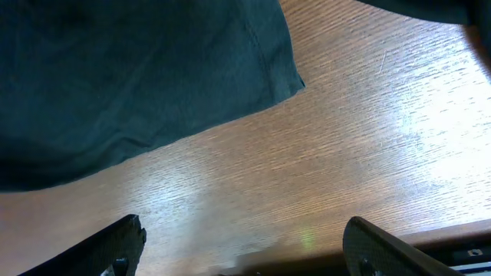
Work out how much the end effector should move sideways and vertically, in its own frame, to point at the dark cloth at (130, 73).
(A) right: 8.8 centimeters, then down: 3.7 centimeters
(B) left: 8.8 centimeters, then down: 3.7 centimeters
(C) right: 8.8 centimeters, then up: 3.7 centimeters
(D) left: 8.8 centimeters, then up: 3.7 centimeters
D

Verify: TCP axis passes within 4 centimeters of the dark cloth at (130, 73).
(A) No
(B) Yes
A

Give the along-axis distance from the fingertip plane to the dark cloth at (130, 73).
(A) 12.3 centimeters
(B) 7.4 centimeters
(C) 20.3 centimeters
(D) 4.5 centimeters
A

